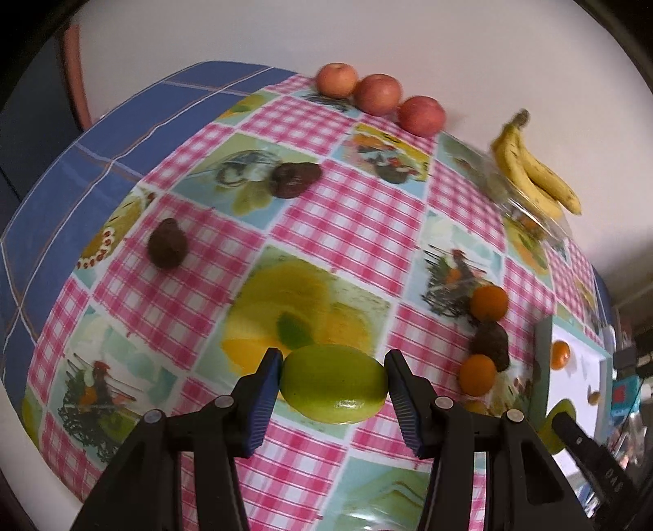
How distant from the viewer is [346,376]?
0.316 feet

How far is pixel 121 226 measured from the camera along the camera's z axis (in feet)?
0.580

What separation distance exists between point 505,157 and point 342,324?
316 millimetres

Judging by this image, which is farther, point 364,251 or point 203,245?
point 364,251

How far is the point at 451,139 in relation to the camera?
1.222ft

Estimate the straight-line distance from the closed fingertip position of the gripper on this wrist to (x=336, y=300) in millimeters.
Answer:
71

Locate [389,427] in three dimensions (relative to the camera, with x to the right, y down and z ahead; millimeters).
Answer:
(44, 106, 165)

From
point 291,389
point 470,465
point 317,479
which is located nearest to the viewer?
point 470,465

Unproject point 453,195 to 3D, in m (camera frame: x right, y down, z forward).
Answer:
(0.159, -0.118, 0.281)

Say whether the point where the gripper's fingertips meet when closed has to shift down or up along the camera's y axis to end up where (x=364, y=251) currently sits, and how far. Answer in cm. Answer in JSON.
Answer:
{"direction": "up", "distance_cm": 6.6}

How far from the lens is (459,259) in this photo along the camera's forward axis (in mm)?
244

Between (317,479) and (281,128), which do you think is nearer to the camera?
(317,479)

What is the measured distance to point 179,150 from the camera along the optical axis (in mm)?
228

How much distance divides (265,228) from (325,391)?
0.157 m

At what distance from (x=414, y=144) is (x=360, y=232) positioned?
0.214 metres

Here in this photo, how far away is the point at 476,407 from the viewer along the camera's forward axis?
165 mm

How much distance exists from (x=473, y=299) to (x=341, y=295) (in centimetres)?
12.8

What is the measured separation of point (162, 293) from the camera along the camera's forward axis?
166 mm

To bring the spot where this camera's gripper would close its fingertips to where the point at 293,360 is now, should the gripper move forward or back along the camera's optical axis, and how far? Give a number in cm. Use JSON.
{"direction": "back", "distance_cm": 2.8}

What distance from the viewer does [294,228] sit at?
0.214m

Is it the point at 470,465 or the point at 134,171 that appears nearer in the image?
the point at 470,465

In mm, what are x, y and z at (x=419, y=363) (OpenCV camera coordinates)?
(73, 63, 191)

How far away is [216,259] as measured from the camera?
7.39 inches

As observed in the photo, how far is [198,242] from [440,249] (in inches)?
9.15

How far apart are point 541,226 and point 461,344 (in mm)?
259

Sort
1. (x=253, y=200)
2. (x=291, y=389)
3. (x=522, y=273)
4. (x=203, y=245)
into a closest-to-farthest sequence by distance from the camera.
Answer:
1. (x=291, y=389)
2. (x=203, y=245)
3. (x=253, y=200)
4. (x=522, y=273)

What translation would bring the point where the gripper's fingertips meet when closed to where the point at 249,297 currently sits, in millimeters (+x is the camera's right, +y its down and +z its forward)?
(-61, -27, 52)
